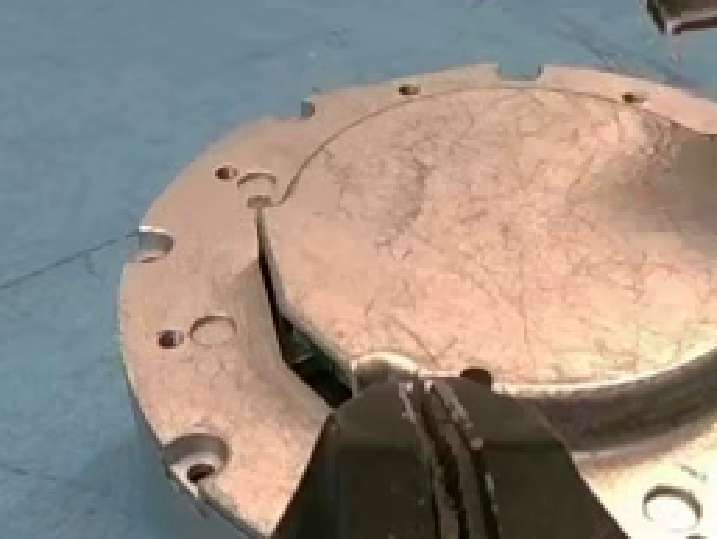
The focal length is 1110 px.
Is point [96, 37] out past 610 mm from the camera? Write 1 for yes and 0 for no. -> 0
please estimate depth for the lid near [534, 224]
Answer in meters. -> 0.130 m
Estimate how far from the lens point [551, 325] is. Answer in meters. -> 0.118 m
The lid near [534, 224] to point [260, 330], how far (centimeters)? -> 3.4 cm
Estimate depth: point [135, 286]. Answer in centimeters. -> 13.4 cm
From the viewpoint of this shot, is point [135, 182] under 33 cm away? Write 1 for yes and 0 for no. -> 1
